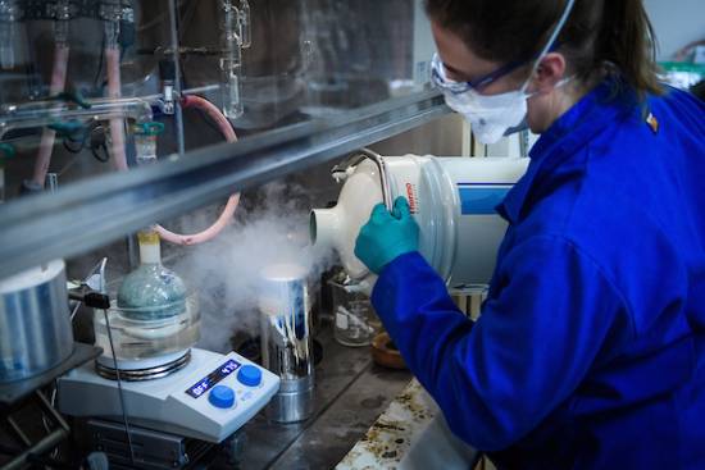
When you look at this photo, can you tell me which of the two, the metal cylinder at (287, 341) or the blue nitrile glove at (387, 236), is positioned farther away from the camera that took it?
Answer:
the metal cylinder
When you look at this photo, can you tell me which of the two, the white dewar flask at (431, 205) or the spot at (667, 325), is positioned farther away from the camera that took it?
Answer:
the white dewar flask at (431, 205)
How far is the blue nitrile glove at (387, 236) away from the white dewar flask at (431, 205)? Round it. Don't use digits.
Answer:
fifteen centimetres
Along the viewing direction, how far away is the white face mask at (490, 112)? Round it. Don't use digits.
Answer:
one hundred forty-nine centimetres
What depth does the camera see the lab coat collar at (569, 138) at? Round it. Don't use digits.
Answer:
one hundred thirty-nine centimetres
